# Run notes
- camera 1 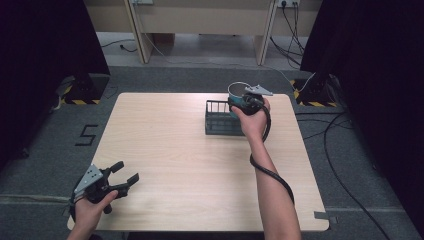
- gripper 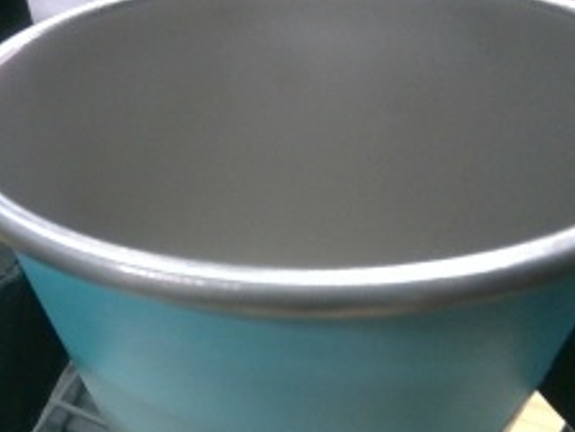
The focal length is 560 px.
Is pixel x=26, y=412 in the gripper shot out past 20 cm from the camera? No.
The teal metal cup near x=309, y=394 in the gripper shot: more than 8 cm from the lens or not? No.
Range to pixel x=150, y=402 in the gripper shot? Around 5 cm.
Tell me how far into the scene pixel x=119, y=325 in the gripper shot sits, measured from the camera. Around 5 cm.
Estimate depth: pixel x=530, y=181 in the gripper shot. Around 9 cm.
